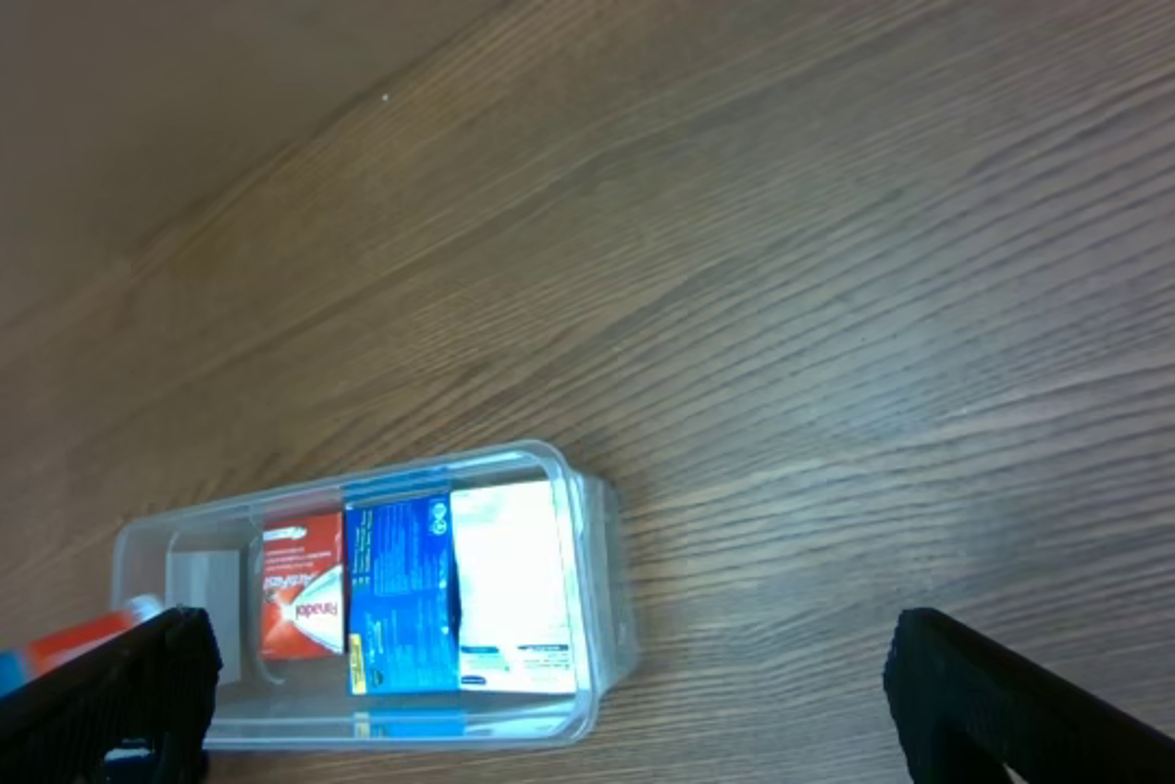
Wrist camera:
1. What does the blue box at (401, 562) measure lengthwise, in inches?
4.3
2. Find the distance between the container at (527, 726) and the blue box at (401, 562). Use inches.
4.9
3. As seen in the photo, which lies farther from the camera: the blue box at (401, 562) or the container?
blue box
